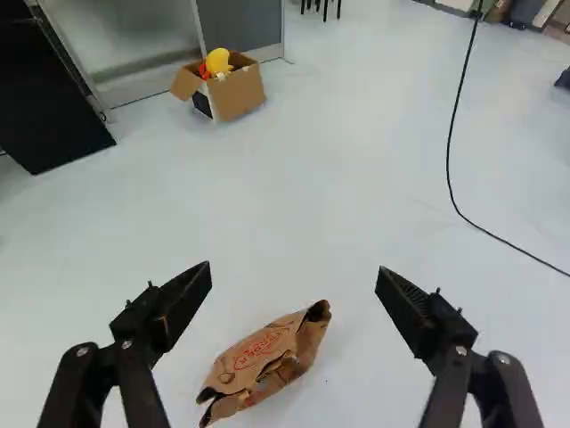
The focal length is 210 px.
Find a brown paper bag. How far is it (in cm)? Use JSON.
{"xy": [273, 356], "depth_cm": 52.7}
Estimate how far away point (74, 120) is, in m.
1.237
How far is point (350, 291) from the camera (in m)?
0.977
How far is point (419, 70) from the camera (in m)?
2.553
